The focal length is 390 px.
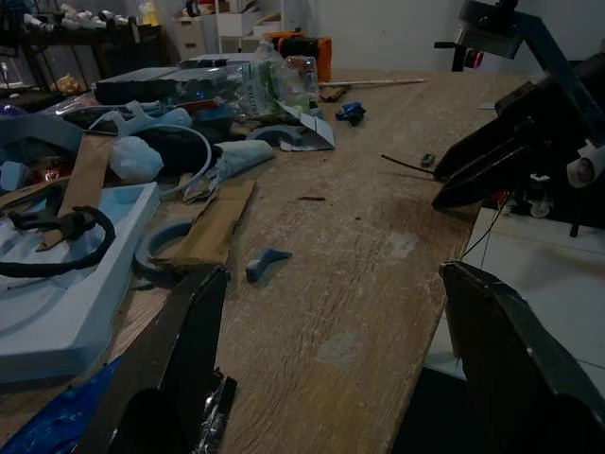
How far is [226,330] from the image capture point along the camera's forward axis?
0.685ft

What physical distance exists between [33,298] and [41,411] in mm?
72

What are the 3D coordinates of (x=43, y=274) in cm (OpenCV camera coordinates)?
(-15.9, 3.1, 23.0)

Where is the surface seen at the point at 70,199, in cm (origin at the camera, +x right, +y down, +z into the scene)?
(-18.9, -2.0, 30.5)

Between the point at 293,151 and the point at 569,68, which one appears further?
the point at 293,151

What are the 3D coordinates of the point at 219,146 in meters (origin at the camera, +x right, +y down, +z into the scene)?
(-0.085, -0.076, 0.374)

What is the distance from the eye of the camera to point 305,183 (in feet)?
1.208

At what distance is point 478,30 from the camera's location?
24.5 cm

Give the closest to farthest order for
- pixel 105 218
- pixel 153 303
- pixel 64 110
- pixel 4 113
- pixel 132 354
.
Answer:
pixel 132 354 → pixel 153 303 → pixel 105 218 → pixel 4 113 → pixel 64 110

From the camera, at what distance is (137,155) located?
351 mm

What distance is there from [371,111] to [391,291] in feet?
1.304

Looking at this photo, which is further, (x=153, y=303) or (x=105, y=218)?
(x=105, y=218)

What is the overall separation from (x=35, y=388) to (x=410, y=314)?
0.192m

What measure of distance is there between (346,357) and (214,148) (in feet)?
0.852

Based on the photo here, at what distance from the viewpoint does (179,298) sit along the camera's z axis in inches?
3.36

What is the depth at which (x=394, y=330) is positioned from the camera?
204mm

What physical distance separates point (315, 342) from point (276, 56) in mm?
446

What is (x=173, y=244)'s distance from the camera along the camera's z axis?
288 mm

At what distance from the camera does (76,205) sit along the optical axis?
0.301 m

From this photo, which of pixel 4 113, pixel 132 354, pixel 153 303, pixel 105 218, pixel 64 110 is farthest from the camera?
pixel 64 110

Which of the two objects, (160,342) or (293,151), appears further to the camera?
(293,151)

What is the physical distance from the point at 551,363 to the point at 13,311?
24.3 cm

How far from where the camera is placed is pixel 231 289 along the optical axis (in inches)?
9.42
